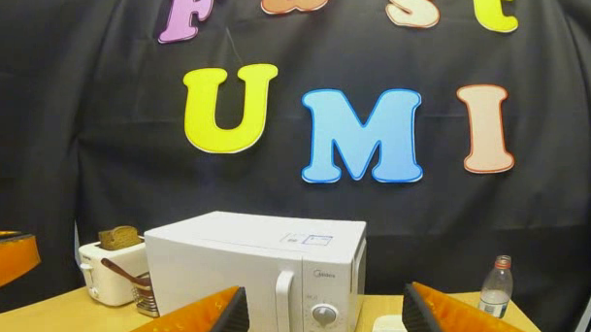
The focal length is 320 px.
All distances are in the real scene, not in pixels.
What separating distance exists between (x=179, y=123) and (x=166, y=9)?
22.86 inches

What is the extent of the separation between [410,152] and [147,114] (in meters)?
0.89

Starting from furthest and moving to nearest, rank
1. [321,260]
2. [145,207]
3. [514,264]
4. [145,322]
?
1. [145,207]
2. [514,264]
3. [145,322]
4. [321,260]

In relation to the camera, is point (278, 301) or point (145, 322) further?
point (145, 322)

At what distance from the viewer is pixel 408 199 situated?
0.82 m

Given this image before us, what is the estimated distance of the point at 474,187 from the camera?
76.6cm

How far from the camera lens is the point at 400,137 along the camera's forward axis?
833mm

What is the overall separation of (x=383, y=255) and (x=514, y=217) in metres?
0.41

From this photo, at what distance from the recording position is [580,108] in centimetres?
63.9

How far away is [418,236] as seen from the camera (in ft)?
2.65

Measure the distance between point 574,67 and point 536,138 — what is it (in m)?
0.34

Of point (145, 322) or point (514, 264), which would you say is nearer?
point (145, 322)

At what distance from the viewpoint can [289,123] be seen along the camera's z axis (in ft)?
3.01

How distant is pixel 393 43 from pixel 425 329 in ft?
3.08

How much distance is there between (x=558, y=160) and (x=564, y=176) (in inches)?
2.24

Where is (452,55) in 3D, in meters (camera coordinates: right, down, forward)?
(0.473, -0.384, 0.802)

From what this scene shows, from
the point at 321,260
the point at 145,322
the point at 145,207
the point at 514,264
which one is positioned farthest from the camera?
the point at 145,207

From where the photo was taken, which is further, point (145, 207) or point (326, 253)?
point (145, 207)

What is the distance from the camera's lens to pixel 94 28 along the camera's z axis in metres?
1.05

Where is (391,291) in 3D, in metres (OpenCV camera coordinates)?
(0.277, 0.426, 0.819)

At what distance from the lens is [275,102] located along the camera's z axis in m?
0.93

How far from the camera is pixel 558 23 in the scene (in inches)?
25.93

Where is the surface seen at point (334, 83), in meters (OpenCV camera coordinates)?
(0.113, -0.278, 0.890)
